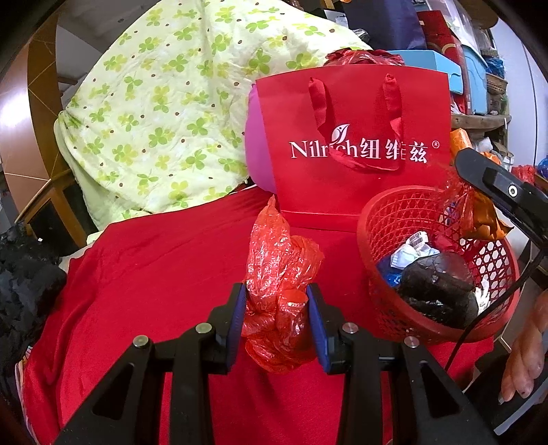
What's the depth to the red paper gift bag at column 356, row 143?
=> 32.0 centimeters
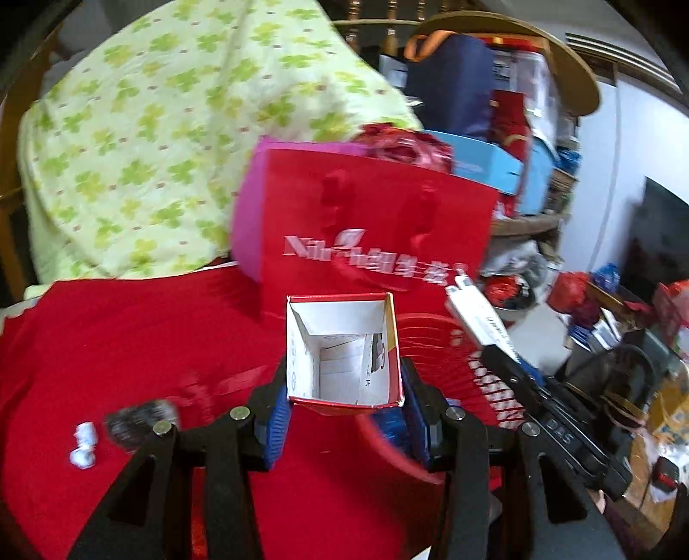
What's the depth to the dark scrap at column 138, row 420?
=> 24.2 centimeters
